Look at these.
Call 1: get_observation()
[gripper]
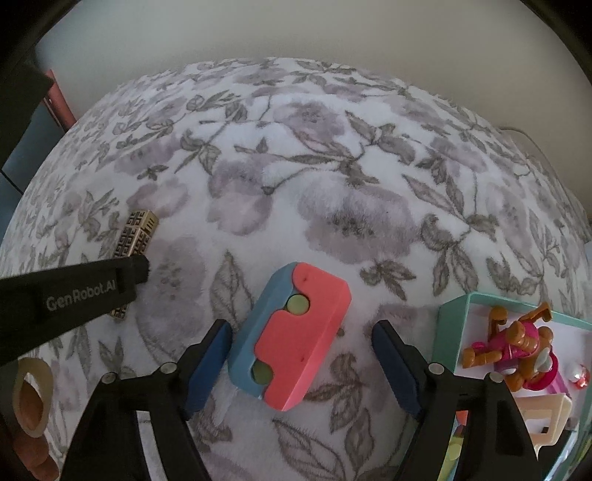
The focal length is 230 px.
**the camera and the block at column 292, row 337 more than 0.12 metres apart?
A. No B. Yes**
A

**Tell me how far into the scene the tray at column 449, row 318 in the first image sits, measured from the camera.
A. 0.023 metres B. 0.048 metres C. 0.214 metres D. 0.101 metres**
D

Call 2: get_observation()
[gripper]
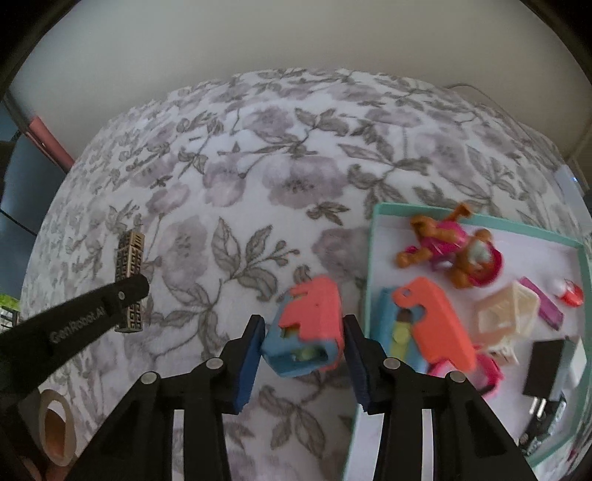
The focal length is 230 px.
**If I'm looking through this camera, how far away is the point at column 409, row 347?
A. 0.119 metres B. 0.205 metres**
A

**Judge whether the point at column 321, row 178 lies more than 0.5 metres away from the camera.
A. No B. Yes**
A

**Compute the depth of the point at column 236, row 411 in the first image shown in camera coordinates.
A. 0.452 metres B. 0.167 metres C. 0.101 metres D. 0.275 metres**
C

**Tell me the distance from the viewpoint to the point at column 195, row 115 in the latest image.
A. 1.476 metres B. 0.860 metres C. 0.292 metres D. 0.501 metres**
C

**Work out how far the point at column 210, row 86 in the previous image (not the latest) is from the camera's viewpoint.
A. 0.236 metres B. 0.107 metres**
A

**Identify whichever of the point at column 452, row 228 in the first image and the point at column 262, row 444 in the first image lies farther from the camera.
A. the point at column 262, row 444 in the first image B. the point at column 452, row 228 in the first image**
B

